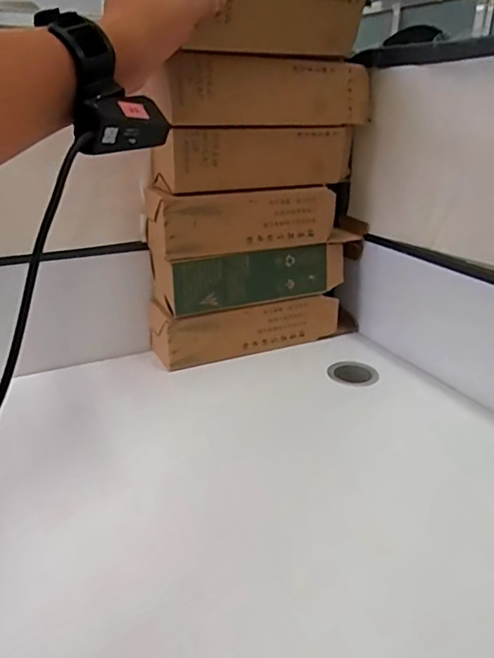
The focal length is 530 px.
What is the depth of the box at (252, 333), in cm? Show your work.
Edge pixels: (149, 336), (354, 330)
Real span ≈ 26.2 cm
Apparent span = √((354 − 149)² + (336 − 330)²) = 205 px
Distance from the camera = focal length × real span / apparent span = 530 × 26.2 / 205 = 67.7 cm
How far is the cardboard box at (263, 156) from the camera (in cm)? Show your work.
Edge pixels: (151, 161), (349, 160)
Real span ≈ 22.4 cm
Apparent span = √((349 − 151)² + (161 − 160)²) = 198 px
Distance from the camera = focal length × real span / apparent span = 530 × 22.4 / 198 = 60.0 cm
